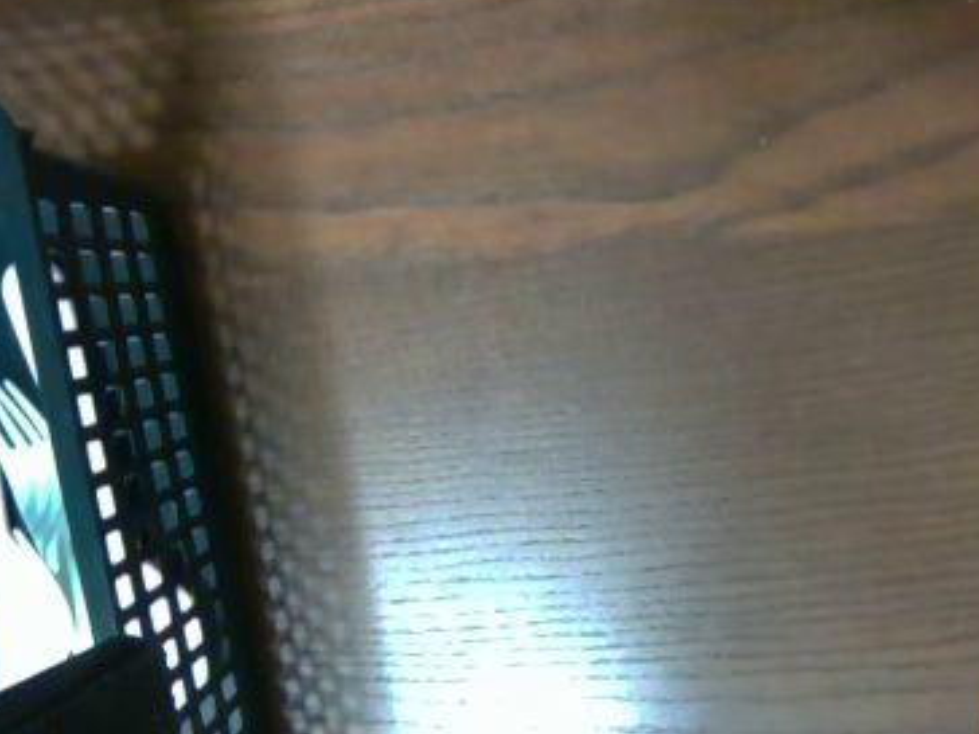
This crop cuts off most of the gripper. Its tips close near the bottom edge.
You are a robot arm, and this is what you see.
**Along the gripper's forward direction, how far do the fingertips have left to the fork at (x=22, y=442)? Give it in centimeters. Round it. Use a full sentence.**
Measured along the approach axis, the fingertips are short of the fork at (x=22, y=442) by 18 cm.

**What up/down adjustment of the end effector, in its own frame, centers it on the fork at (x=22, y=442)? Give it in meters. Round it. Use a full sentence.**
For the arm to point straight at the fork at (x=22, y=442), its up/down shift in gripper coordinates is 0.06 m down.

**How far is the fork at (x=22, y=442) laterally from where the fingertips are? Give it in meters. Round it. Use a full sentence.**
The left-right offset of the fork at (x=22, y=442) with respect to the end effector is 0.18 m to the left.

